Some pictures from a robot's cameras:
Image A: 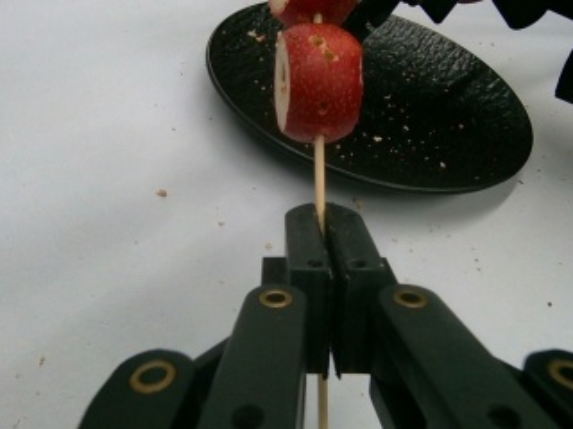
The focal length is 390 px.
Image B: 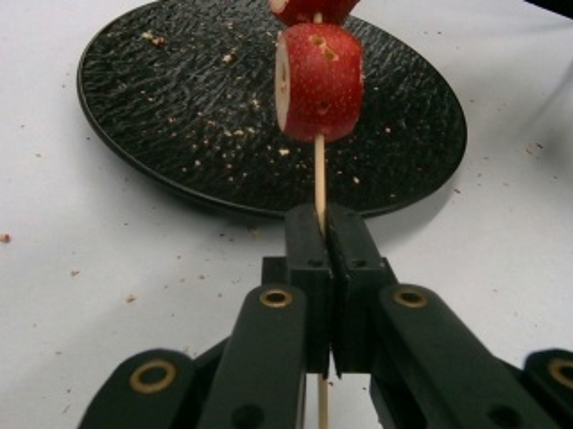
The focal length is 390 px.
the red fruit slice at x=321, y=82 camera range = 4 inches
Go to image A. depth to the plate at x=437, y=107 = 10 inches
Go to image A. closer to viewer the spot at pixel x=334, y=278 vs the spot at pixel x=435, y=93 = the spot at pixel x=334, y=278
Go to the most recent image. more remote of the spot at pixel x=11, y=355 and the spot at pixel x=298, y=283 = the spot at pixel x=11, y=355
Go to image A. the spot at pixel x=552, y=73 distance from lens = 14 inches
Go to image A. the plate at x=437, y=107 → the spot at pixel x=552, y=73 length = 7 inches
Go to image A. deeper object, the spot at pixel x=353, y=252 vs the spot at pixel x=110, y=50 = the spot at pixel x=110, y=50
